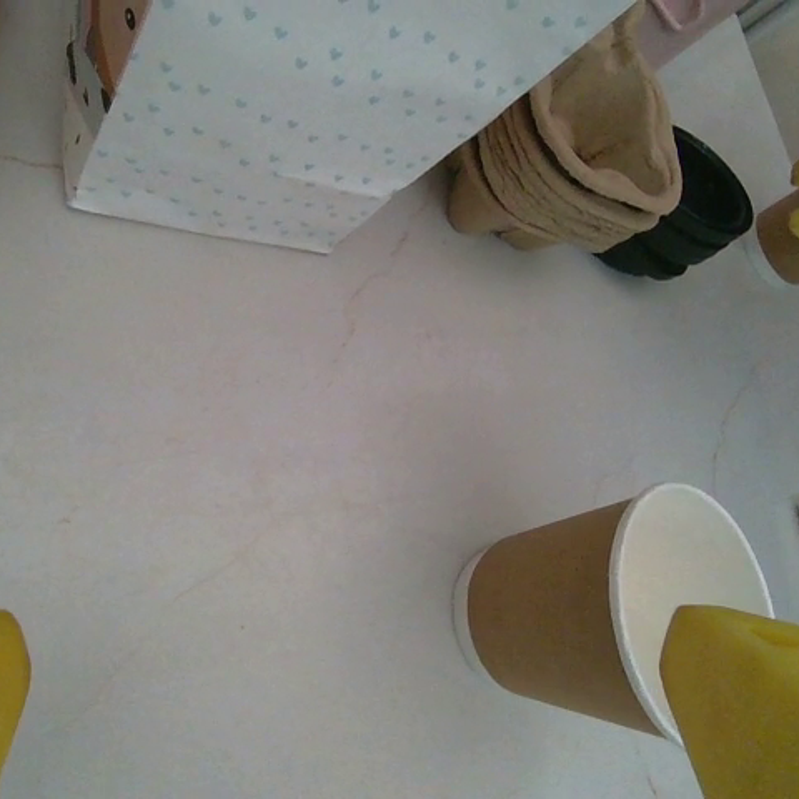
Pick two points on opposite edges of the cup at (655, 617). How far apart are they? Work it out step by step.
Actual size ~ 11.1 cm
Edges: (484, 677), (763, 581)
Size in pixels = sqrt((763 - 484)**2 + (677 - 581)**2) = 295 px
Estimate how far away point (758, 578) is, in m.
0.239
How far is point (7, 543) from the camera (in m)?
0.200
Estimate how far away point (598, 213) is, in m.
0.294
